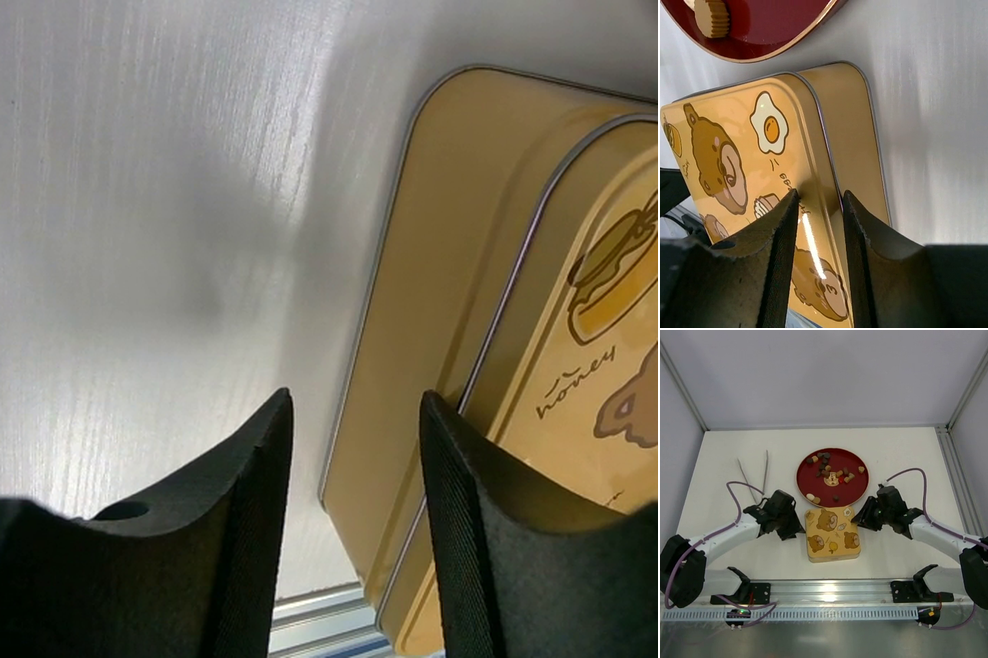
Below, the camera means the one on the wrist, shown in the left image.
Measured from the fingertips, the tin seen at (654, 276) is 78 mm away.
